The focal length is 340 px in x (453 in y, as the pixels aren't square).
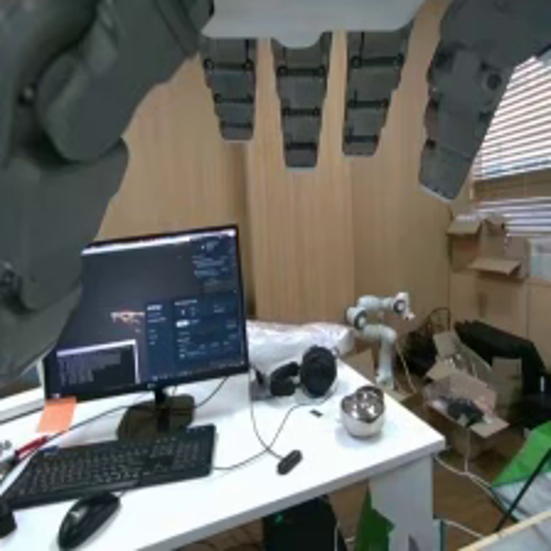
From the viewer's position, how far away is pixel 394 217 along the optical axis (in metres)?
3.17

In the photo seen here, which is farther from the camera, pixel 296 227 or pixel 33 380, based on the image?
pixel 296 227

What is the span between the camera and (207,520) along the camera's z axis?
0.63m

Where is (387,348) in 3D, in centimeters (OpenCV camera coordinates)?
(86.8, 44.7, 269.6)

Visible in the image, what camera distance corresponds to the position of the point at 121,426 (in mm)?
937

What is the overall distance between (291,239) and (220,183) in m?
0.67

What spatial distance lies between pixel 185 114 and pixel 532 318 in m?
2.91

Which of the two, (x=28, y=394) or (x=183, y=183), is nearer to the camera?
(x=28, y=394)

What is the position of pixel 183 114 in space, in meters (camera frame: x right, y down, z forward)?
(-0.746, -0.938, 2.618)

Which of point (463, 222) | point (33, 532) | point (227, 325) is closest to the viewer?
point (33, 532)

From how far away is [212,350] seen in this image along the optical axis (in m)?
0.97

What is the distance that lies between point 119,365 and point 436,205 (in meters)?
3.14

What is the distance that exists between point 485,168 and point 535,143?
1.488 ft

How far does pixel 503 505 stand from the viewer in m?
1.58

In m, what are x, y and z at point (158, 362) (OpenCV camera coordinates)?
(-0.338, 0.188, 0.945)

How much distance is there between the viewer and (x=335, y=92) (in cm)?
277.7

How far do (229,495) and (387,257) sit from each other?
2777mm

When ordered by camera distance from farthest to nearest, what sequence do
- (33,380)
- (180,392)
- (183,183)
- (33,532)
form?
(183,183)
(33,380)
(180,392)
(33,532)

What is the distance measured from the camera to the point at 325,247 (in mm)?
2809

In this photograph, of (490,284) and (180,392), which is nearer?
(180,392)

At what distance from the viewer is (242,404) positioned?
1.01 metres

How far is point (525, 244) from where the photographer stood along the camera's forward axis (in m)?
2.59

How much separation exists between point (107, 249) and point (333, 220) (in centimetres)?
211.2
